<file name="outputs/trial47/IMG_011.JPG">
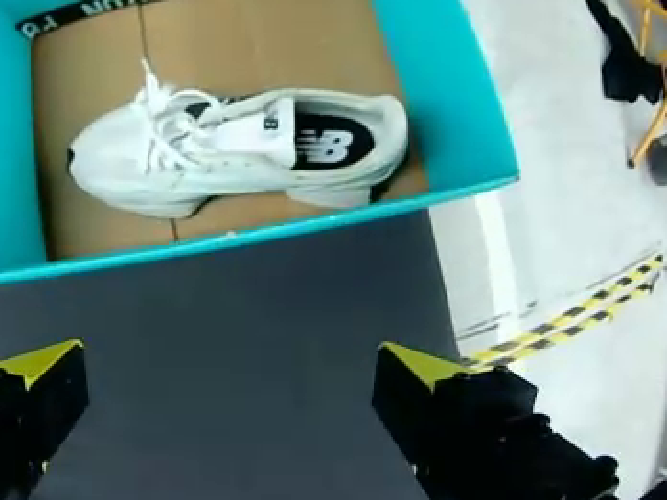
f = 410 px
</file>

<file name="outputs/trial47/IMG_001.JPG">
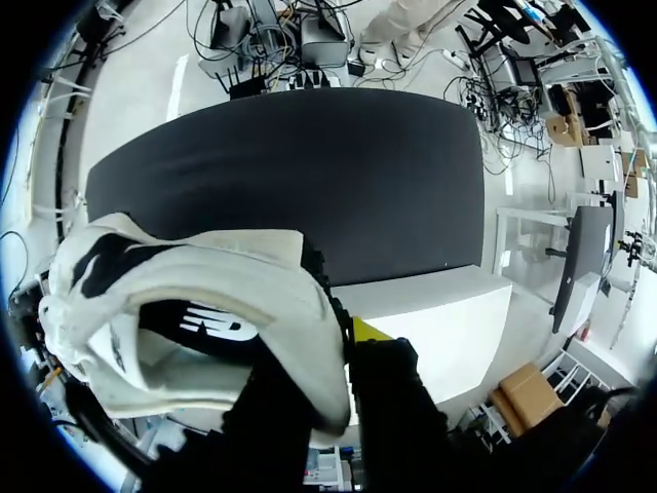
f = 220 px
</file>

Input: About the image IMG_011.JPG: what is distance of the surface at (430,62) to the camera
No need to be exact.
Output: About 324 millimeters
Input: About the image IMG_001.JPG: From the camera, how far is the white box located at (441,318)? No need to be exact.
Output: About 310 millimeters
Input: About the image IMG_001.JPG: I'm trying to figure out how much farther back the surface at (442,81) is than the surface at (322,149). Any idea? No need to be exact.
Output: About 663 millimeters
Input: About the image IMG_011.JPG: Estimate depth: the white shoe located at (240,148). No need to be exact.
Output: About 271 millimeters
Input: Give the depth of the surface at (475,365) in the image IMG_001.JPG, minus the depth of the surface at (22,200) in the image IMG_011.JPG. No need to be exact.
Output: 62 millimeters
